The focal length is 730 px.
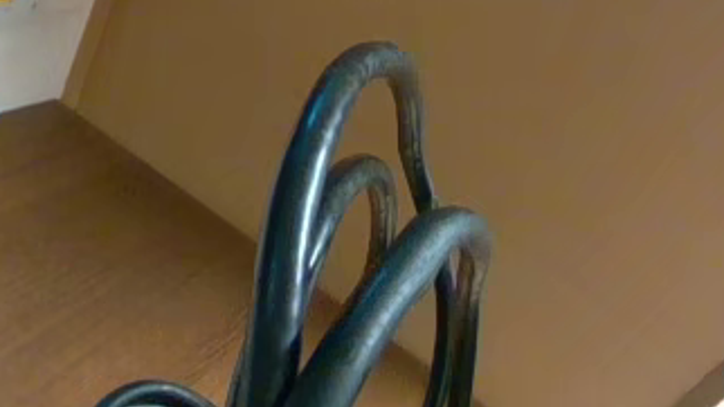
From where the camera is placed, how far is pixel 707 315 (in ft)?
2.58

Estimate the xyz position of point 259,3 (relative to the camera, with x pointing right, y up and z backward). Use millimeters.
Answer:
(-121, 234, -845)

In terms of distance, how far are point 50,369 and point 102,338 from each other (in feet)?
0.22

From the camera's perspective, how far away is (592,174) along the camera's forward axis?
2.565ft

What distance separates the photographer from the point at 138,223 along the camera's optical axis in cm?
83.5

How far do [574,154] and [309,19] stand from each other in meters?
0.32

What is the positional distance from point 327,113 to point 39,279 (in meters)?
0.66

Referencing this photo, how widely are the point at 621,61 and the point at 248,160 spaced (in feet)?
1.41

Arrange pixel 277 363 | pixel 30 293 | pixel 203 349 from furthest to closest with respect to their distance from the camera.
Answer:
pixel 203 349 → pixel 30 293 → pixel 277 363

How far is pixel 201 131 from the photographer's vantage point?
3.003 feet

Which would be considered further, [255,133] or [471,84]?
[255,133]

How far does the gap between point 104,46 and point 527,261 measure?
1.942 feet

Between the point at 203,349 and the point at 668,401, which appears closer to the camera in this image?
the point at 203,349

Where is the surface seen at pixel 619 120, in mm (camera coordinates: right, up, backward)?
(248, 82, -759)

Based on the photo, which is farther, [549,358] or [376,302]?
[549,358]

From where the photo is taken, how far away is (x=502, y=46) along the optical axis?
774mm

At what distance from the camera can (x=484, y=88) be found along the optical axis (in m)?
0.79

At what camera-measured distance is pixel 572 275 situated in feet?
2.68

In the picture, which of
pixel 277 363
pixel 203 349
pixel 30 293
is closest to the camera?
pixel 277 363

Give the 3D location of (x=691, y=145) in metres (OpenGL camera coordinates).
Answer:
(0.309, 0.056, -0.745)

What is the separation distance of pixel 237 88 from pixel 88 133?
0.725 feet

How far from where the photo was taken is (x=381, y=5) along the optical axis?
2.628 ft

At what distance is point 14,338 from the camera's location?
1.982 feet
